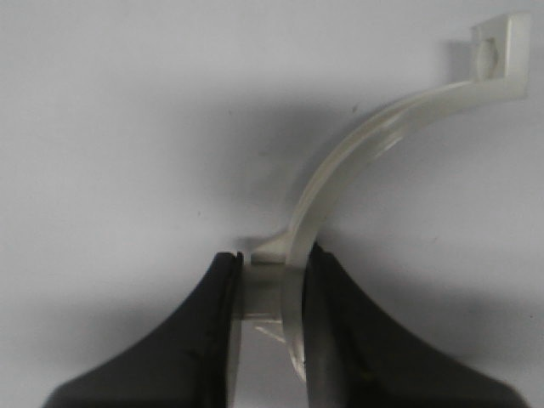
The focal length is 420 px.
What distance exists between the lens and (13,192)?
137 mm

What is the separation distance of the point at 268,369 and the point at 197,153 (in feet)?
0.254

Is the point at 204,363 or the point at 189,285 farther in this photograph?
the point at 189,285

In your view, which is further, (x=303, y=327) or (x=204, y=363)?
(x=303, y=327)

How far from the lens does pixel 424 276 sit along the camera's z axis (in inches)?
5.65

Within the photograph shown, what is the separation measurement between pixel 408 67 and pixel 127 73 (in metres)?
0.091

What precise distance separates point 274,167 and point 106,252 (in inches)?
2.47

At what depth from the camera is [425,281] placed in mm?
144

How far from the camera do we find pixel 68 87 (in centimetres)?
13.5

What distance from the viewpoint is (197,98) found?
0.448 feet

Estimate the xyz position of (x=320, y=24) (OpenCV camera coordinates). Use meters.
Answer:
(0.015, -0.052, 0.136)

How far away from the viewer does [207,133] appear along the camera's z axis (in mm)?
137

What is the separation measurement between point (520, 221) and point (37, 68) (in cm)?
16.7

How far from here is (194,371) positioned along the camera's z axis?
0.210 ft

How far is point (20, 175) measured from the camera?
0.136 metres

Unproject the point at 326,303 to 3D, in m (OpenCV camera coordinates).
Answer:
(0.012, 0.026, 0.092)

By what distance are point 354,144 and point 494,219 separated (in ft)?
0.195

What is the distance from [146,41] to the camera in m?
0.135

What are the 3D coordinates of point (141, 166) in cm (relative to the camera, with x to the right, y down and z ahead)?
(-4.3, -0.6, 13.8)

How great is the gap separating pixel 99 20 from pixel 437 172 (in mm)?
121
